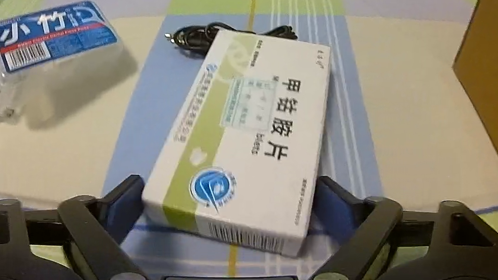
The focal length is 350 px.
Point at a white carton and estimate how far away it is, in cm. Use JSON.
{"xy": [233, 174], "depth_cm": 13.0}
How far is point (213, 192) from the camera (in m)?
0.12
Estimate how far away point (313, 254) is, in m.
0.14
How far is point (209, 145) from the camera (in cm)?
13.8
